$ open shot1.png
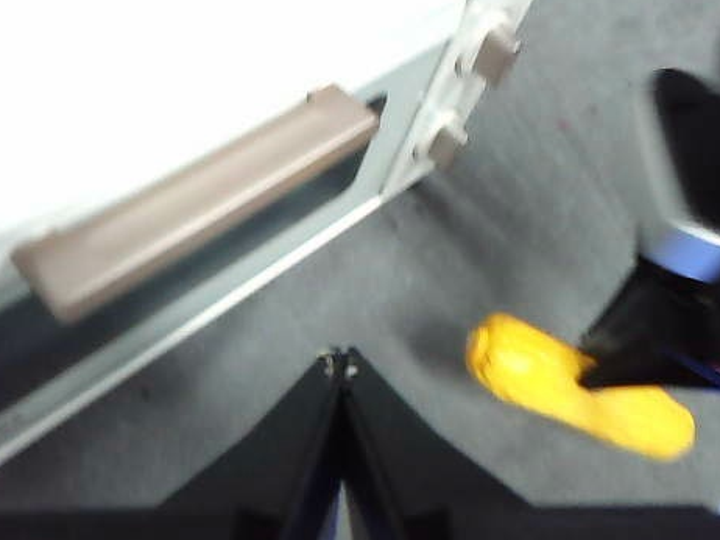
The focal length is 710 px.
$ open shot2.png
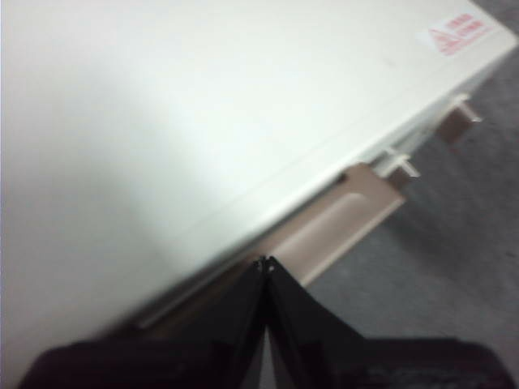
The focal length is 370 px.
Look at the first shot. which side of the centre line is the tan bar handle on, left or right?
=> left
